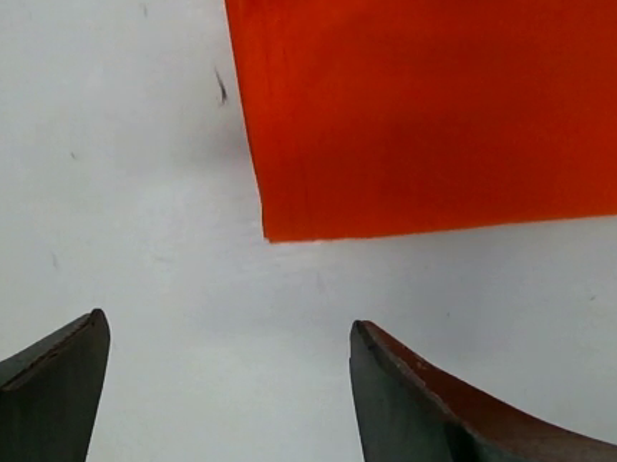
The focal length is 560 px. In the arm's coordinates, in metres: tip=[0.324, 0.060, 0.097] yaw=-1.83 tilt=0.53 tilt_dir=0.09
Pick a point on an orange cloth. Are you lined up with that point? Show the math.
Orange cloth: pixel (447, 73)
Going straight down, the gripper lands at: (274, 240)
Offset right in the picture ~ 0.057 m
Offset up in the picture ~ 0.063 m
Picture right, in the arm's axes = (cos(yaw), sin(yaw)) = (cos(-1.83), sin(-1.83)) = (-0.256, -0.967)
Picture up, in the arm's axes = (-sin(yaw), cos(yaw)) = (0.967, -0.256)
Move = offset right * picture right + offset up * picture up = 0.057 * (-0.256, -0.967) + 0.063 * (0.967, -0.256) = (0.046, -0.071) m
New position = tip + move = (0.324, 0.060) + (0.046, -0.071) = (0.370, -0.011) m
Length of the move = sqrt(0.046**2 + (-0.071)**2) = 0.085 m
Lined up (within 0.02 m)? 0.085 >= 0.02, so no
